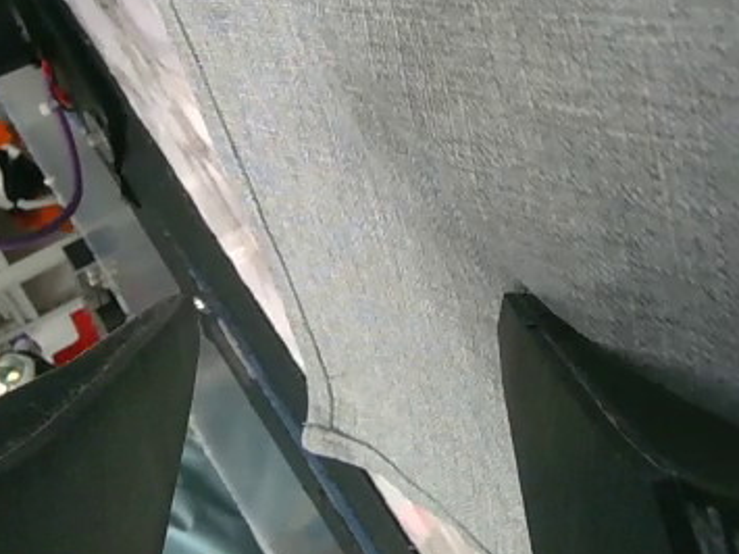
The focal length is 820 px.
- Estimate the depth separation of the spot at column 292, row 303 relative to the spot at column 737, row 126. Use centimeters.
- 19 centimetres
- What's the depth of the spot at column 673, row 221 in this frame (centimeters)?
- 10 centimetres
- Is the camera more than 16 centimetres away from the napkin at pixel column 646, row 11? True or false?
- false
